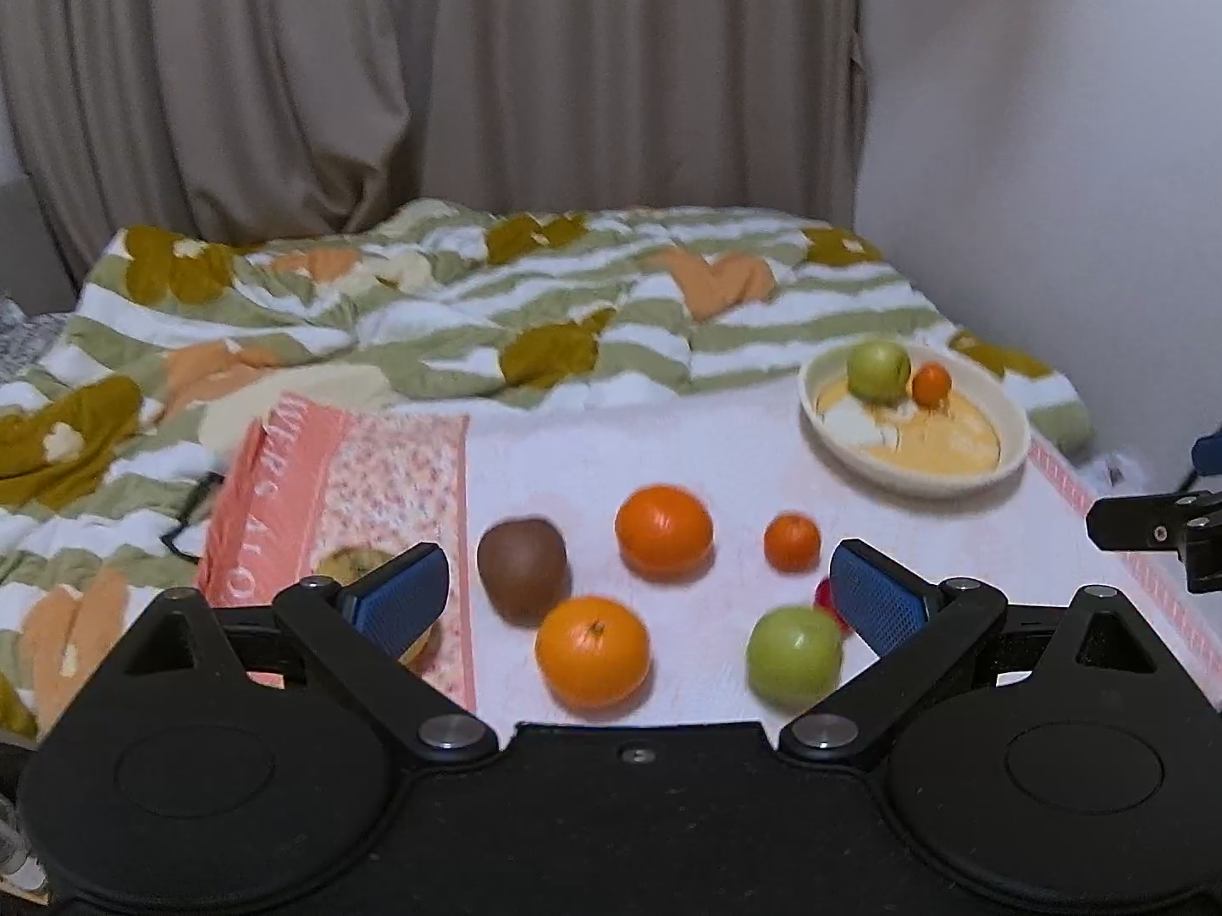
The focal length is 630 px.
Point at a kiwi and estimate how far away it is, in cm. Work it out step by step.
Location: (522, 554)
Opposite edges: (481, 578), (567, 565)
Span in the image = √((567 − 481)² + (578 − 565)²) = 87 px
Real span ≈ 5.0 cm
Distance from the camera = focal length × real span / span in the image = 630 × 5.0 / 87 = 36.2 cm
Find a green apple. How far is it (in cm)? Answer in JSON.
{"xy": [796, 642], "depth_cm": 28.8}
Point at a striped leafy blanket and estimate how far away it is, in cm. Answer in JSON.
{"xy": [457, 310], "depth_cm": 97.9}
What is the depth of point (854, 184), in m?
1.503
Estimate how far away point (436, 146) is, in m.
1.354
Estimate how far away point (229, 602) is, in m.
0.330
